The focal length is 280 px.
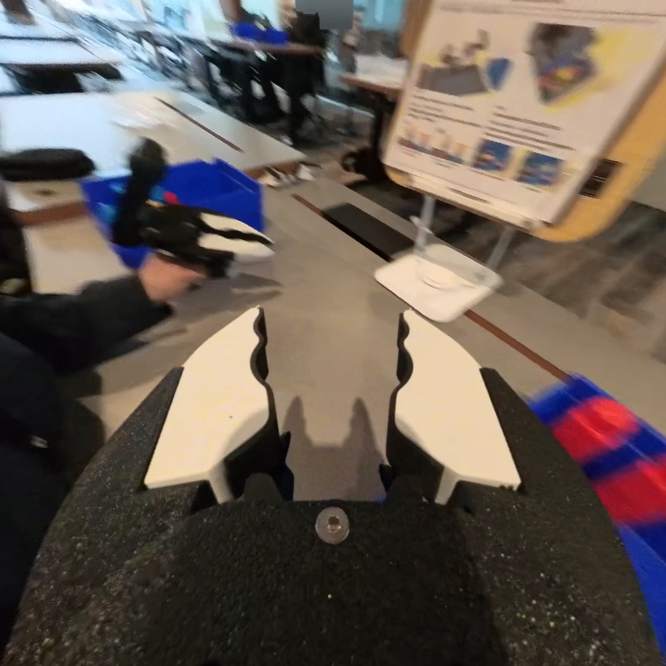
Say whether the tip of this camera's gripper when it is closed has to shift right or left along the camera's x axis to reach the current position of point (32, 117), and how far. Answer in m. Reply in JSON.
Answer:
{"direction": "left", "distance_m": 1.131}

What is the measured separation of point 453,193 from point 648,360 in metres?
0.41

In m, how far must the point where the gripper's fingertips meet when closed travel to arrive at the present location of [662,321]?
2.28

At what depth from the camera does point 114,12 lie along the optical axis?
464.6 centimetres

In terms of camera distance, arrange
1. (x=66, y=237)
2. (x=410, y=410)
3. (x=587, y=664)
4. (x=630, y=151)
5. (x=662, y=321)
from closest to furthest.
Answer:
(x=587, y=664), (x=410, y=410), (x=630, y=151), (x=66, y=237), (x=662, y=321)

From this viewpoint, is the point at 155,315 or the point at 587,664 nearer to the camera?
the point at 587,664

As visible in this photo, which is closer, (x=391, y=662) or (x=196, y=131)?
(x=391, y=662)

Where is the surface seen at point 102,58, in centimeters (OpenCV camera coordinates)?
(-170.6, -203.2, 207.1)

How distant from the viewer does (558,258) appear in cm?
190.7

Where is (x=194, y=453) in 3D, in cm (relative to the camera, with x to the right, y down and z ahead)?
(-3.2, 2.8, 6.4)

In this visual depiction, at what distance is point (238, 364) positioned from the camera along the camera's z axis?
9.0 cm

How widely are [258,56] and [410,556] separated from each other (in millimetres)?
4044

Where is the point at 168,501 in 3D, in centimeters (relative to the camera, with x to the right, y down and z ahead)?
(-3.3, 3.3, 5.6)

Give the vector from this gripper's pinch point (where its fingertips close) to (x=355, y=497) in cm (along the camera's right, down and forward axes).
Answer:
(2.3, 18.5, 15.5)

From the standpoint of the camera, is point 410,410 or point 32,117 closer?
point 410,410

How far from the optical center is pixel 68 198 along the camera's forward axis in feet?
2.09

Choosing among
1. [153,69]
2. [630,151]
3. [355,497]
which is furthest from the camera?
[153,69]

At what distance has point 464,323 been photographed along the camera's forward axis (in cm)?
48.5

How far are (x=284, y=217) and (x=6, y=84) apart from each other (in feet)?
10.52

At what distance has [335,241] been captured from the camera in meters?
0.64

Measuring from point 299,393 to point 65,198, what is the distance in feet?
2.43

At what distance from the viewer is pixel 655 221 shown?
7.845ft

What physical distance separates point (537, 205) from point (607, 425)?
301 mm

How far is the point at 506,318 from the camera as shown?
1.631 ft

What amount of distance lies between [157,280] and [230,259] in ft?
0.32

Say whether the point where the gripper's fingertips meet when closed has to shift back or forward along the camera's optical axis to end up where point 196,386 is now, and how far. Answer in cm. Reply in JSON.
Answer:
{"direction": "back", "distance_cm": 6.1}

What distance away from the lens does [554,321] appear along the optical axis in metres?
0.50
